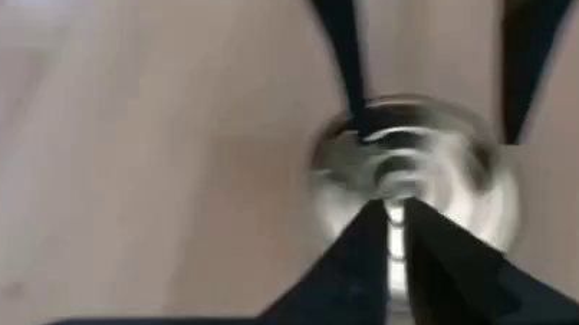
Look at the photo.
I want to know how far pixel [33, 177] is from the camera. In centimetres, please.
approximately 23.6 cm
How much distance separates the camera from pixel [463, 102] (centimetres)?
approximately 24.6 cm
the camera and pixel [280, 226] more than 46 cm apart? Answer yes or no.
no
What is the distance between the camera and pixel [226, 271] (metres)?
approximately 0.210 m
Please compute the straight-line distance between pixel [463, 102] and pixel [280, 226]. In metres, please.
approximately 0.119 m
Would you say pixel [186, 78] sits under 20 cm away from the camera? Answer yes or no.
no
